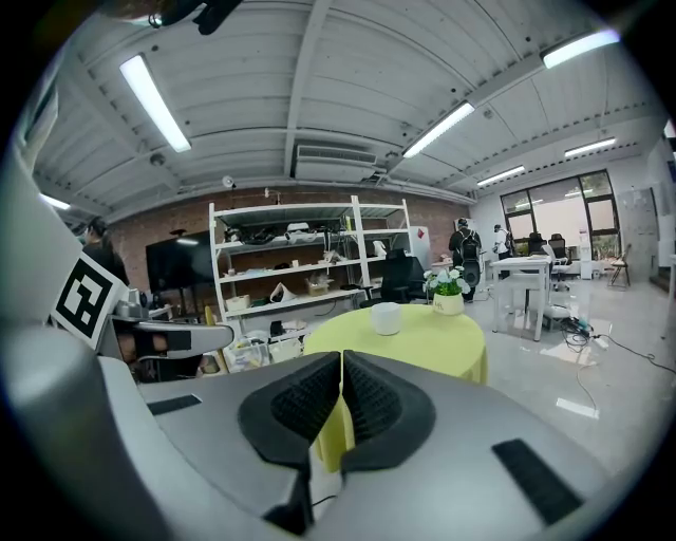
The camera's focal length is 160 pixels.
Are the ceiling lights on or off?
On
Depth-wise, which is further back, the point at (338,176) or the spot at (388,317)?
point at (338,176)
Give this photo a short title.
Robot gripper in a busy workshop
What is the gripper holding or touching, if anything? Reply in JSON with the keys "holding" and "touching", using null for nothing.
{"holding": null, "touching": null}
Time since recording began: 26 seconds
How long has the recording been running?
The recording has been running for 26 seconds.
